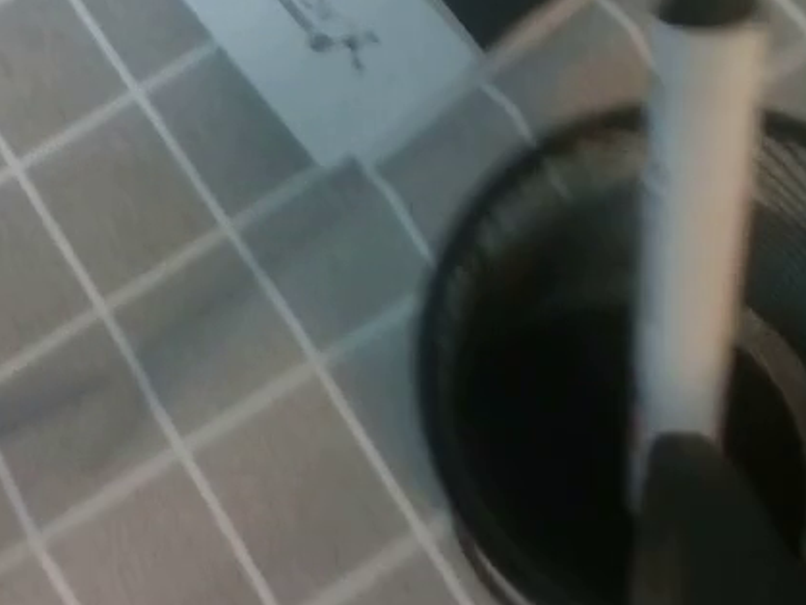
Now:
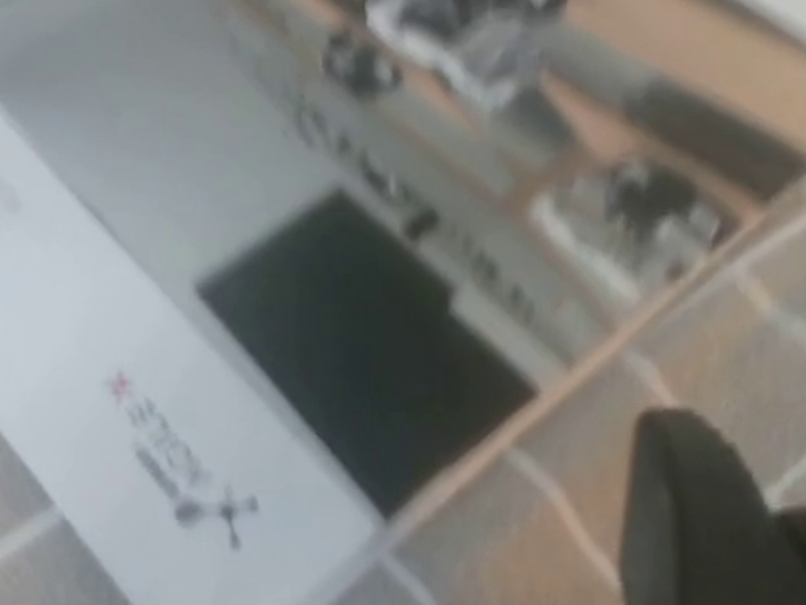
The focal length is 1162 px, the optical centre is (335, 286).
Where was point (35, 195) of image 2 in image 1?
out of view
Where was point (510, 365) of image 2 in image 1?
out of view
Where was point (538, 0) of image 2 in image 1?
out of view
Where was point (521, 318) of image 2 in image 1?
out of view
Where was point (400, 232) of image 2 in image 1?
out of view
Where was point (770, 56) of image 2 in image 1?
out of view
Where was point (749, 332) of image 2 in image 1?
out of view
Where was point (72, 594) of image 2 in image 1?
[228, 104]
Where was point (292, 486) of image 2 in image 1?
[406, 23]
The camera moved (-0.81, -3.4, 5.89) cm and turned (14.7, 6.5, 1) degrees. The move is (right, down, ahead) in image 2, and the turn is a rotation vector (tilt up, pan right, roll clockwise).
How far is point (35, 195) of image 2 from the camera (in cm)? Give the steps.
Match in image 1: out of view, so can't triangulate
Estimated depth ≈ 30.8 cm
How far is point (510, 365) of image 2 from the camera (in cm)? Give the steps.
Match in image 1: out of view, so can't triangulate
Estimated depth ≈ 27.9 cm
